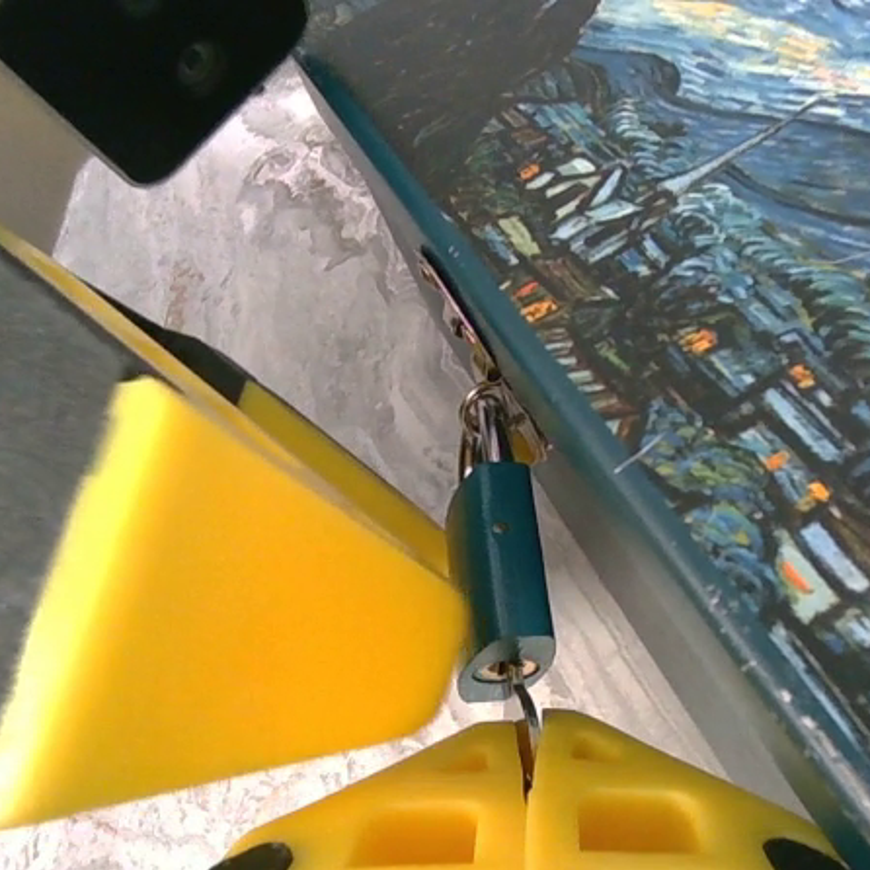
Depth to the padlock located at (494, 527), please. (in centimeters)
9.5 centimeters

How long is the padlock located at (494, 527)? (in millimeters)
43 millimeters

